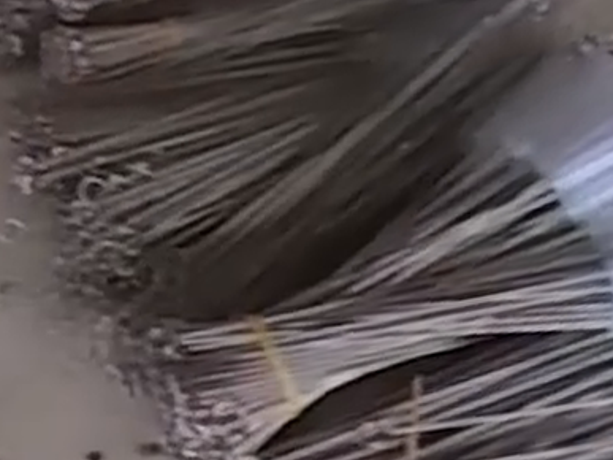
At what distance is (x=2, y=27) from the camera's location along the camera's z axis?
53.4cm

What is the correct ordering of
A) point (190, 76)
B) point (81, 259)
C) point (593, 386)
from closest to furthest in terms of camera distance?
point (593, 386)
point (81, 259)
point (190, 76)

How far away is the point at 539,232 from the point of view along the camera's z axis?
1.345 feet

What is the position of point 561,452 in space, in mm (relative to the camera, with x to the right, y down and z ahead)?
(79, 70, 395)

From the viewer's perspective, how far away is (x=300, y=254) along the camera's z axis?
1.438 feet

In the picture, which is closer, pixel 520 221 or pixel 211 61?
pixel 520 221

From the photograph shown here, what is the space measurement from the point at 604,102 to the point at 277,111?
131mm

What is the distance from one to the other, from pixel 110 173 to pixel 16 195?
1.46 inches

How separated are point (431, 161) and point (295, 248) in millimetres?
61

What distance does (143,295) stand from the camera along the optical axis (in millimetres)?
448

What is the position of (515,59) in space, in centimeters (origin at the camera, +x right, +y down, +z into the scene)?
(8.0, -6.5, 47.4)

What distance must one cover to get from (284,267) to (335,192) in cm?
3.7

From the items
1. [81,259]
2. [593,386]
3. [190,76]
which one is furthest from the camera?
[190,76]

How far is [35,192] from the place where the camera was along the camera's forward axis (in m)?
0.461

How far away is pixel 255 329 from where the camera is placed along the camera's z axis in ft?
1.335

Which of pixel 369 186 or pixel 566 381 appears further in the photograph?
pixel 369 186

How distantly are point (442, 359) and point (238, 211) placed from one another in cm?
9.7

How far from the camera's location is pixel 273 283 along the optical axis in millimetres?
432

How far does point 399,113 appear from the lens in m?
0.469

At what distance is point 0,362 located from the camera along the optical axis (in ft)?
1.463

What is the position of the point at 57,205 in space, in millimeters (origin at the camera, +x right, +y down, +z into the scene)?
(-94, -9, 457)

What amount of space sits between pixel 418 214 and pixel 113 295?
0.117m
